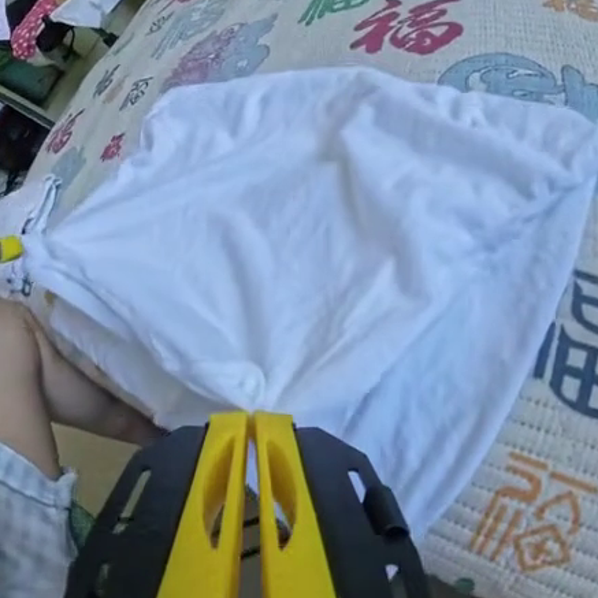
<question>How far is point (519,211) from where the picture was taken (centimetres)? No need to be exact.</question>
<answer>27cm</answer>
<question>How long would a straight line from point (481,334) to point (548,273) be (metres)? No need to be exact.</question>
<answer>0.07m</answer>
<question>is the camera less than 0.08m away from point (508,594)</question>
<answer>no</answer>
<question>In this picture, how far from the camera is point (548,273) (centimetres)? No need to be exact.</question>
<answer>25cm</answer>
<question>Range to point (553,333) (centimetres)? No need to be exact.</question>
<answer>23cm</answer>
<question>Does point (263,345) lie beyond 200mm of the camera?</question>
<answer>yes</answer>
